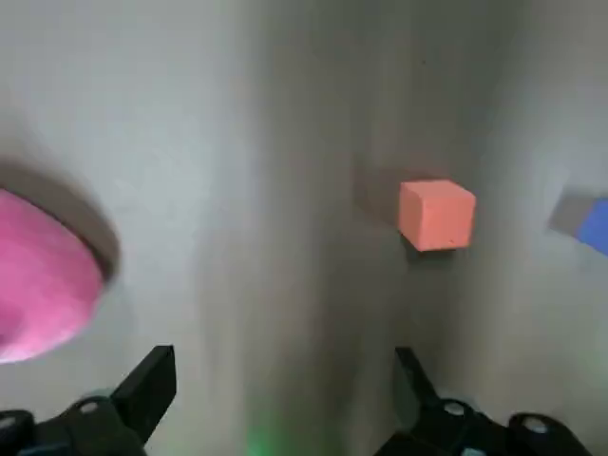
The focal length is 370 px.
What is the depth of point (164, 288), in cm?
45.7
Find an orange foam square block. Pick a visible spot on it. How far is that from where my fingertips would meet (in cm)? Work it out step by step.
Where the fingertips would meet: pixel (286, 352), depth: about 15.6 cm
Orange foam square block: pixel (435, 208), depth: about 39.2 cm
Ahead = object depth - fingertip depth = 39.2 - 15.6 = 23.6 cm
Right of the fingertips: about 14.7 cm
Down from the fingertips: about -7.7 cm
Total distance = sqrt(ahead^2 + right^2 + down^2) = sqrt(23.6^2 + 14.7^2 + (-7.7)^2) = 28.9 cm
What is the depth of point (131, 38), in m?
0.34
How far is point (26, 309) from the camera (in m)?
0.33
